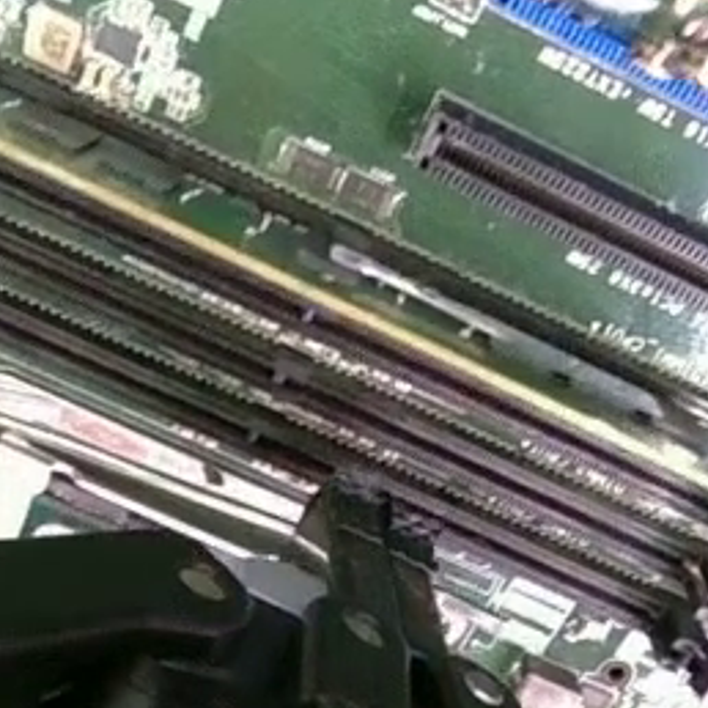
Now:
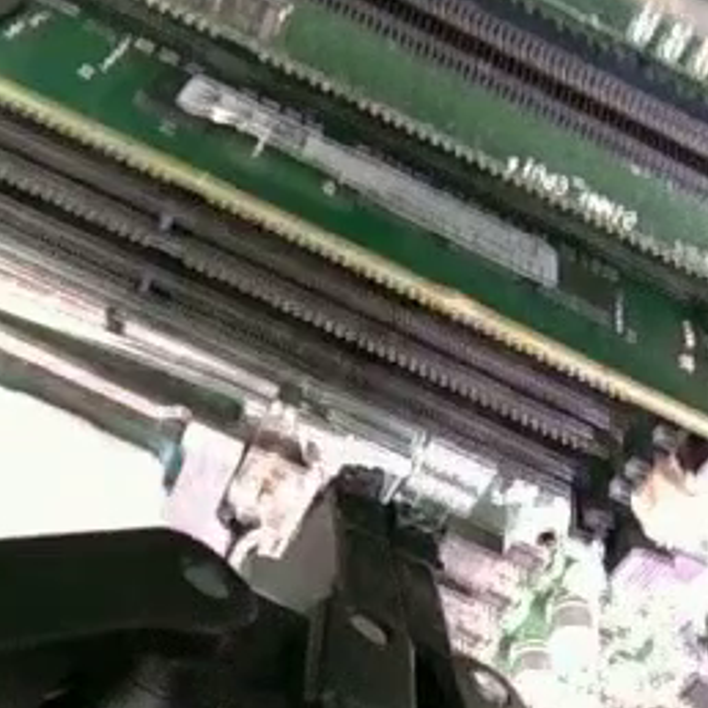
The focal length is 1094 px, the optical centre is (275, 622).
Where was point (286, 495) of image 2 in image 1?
hidden
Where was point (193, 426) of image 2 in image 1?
hidden
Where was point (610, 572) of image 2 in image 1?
[700, 693]
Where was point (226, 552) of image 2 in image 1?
hidden
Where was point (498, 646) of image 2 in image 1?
out of view
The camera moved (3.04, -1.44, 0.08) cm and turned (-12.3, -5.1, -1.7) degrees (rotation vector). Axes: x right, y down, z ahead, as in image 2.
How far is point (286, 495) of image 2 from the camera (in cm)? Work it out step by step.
In image 1: hidden, so can't triangulate
Depth ≈ 17.3 cm
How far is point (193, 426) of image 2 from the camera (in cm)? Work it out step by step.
In image 1: hidden, so can't triangulate
Depth ≈ 16.8 cm
